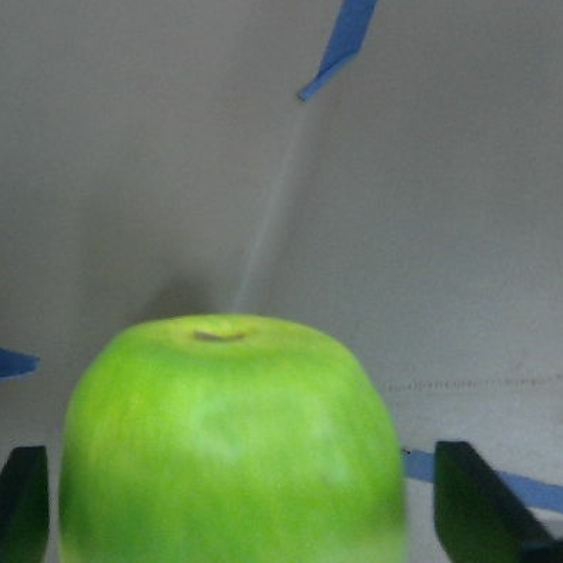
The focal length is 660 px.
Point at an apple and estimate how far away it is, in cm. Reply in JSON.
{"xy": [230, 437], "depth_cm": 13.5}
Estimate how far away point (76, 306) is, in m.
0.191
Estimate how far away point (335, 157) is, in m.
0.198
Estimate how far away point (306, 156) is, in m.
0.197
